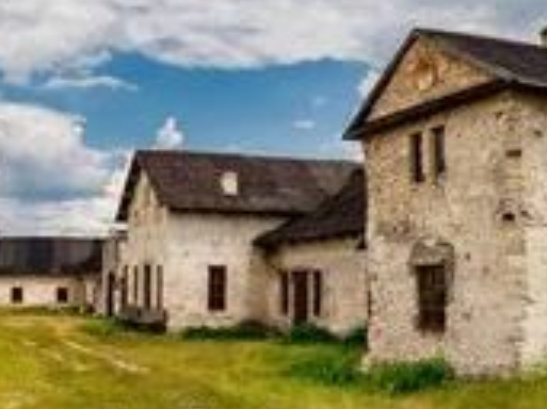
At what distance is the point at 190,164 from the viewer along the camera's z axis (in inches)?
1552

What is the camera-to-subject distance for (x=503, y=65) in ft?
70.1

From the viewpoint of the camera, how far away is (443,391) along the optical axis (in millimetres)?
20547

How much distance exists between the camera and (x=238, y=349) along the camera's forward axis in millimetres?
30765

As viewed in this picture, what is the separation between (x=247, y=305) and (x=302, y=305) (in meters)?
3.83

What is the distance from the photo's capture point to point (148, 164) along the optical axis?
126ft

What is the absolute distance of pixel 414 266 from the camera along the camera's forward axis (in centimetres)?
2326

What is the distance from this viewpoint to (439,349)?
22.5 m

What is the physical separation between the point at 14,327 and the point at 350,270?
15477 mm

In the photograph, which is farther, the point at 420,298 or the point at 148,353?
the point at 148,353

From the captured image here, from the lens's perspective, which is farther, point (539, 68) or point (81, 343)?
point (81, 343)

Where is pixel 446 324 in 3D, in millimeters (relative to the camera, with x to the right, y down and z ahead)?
(3378, 2410, 22214)

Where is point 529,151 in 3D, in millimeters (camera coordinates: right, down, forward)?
(4584, -944, 20600)

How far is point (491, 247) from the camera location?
2105cm

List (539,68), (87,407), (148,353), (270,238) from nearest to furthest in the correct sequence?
(87,407) < (539,68) < (148,353) < (270,238)

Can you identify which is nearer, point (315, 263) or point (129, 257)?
point (315, 263)

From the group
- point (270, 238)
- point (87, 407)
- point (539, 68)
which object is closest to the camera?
point (87, 407)

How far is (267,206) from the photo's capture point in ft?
126

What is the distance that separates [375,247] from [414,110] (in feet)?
11.0

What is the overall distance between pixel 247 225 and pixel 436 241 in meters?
16.2

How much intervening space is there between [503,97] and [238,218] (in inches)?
720

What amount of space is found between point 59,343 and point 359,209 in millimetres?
10100

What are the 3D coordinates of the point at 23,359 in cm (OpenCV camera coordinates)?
(-618, 385, 2616)
